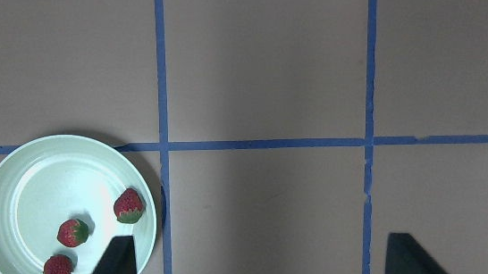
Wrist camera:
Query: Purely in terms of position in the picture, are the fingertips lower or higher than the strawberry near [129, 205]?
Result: Lower.
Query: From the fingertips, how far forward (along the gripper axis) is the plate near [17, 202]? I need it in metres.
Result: 0.300 metres.
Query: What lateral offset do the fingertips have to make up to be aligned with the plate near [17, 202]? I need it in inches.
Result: Left 10.3 inches.
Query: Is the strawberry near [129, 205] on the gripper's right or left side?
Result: Left.
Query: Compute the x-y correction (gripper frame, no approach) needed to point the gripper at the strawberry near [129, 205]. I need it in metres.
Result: Left 0.127 metres and down 0.086 metres.
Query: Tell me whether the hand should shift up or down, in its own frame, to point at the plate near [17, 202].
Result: Down.
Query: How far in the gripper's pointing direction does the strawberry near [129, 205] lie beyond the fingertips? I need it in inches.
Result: 11.1 inches.
